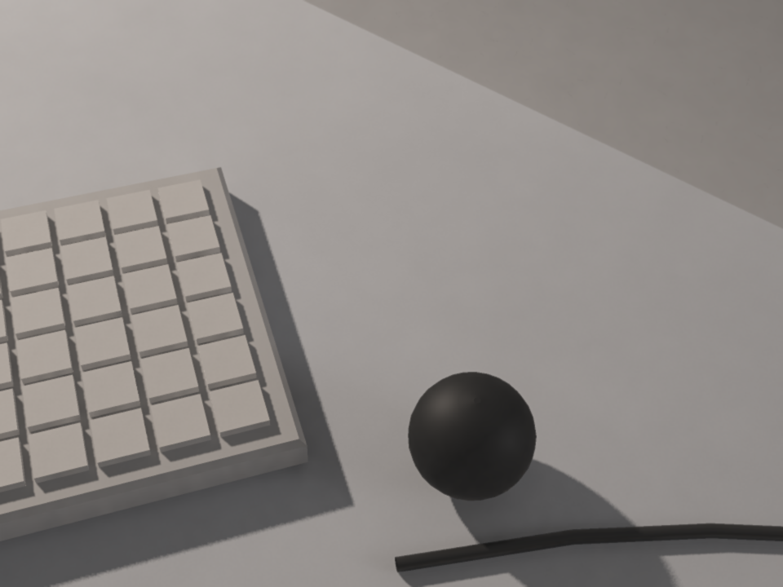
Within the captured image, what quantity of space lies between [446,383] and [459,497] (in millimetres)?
35

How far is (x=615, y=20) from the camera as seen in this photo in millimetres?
1861

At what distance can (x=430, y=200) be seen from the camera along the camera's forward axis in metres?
0.43

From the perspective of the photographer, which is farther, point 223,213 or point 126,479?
point 223,213

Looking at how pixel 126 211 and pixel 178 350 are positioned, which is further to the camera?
pixel 126 211

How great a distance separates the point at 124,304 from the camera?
0.38m

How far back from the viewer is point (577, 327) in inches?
15.65

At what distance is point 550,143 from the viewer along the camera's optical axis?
45.8 centimetres

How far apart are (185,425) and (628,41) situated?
161.3 cm

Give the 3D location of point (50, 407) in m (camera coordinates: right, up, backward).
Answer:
(-0.108, -0.036, -0.350)

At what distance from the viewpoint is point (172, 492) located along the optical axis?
0.35 meters

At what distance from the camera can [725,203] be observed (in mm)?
439

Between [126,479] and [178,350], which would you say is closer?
[126,479]

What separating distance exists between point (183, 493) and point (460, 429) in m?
0.09

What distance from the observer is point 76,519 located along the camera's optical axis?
34.1 centimetres

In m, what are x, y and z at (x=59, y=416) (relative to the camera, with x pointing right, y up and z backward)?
(-0.104, -0.039, -0.348)

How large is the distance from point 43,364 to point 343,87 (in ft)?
0.61
